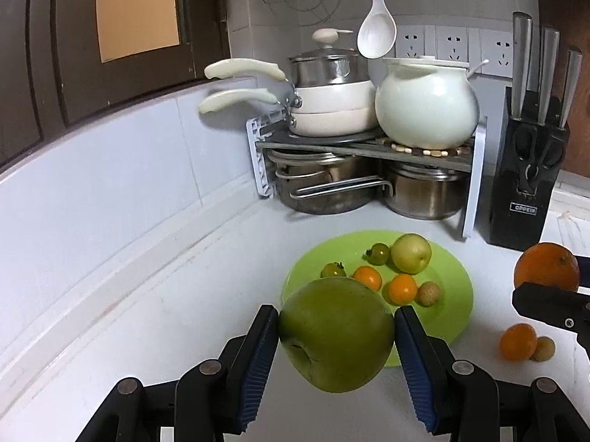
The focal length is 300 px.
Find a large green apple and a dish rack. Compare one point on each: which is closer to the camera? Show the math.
Large green apple: at (335, 325), depth ≈ 10.2 cm
Dish rack: at (266, 129), depth ≈ 52.0 cm
Depths: 10.2 < 52.0
Closer: large green apple
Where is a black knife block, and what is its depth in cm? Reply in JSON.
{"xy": [531, 155], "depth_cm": 30.6}
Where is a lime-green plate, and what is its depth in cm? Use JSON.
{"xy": [447, 318], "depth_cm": 29.1}
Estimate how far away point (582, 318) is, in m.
0.09
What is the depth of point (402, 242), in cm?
35.4
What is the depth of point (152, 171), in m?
0.38
